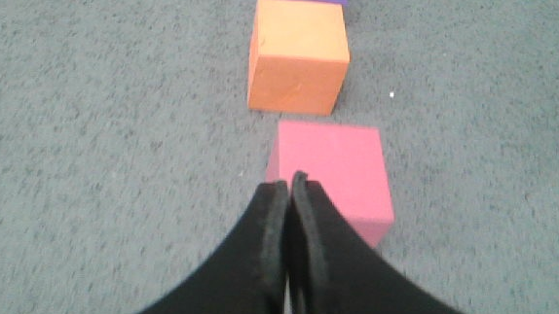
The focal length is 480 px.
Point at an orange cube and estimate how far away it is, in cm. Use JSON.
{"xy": [299, 60], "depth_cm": 31.2}
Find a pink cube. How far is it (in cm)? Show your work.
Pixel: (342, 157)
Endpoints: (278, 127), (390, 198)
Size in pixels = √((390 − 278)² + (198 − 127)²) = 133 px
Actual size ≈ 7.2 cm
Distance from the camera = focal length × actual size ÷ size in pixels = 480 × 7.2 ÷ 133 = 26.0 cm
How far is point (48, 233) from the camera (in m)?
0.28
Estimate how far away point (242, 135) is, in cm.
33.8
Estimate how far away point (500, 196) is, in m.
0.34
